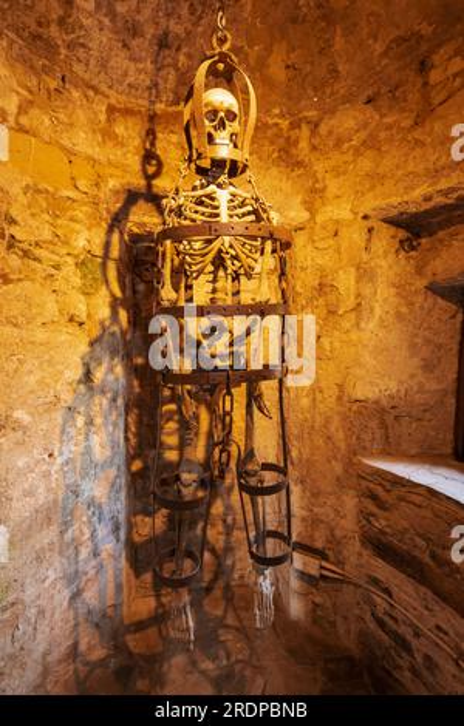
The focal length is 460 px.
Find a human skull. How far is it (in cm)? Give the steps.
Location: (221, 121)
Edges: (218, 88), (225, 158)
Size in pixels = sqrt((225 - 218)^2 + (158 - 88)^2) = 70 px
Physical size: about 20.3 cm
Distance = focal length * physical size / size in pixels = 460 * 20.3 / 70 = 133.4 cm
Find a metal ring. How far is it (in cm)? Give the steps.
Location: (263, 487)
Edges: (238, 485), (285, 478)
Size in pixels = sqrt((285 - 238)^2 + (485 - 478)^2) = 48 px
Physical size: about 13.8 cm
Distance = focal length * physical size / size in pixels = 460 * 13.8 / 48 = 132.2 cm
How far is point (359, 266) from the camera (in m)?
1.594
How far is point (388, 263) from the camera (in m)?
1.576
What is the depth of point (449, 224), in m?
1.493
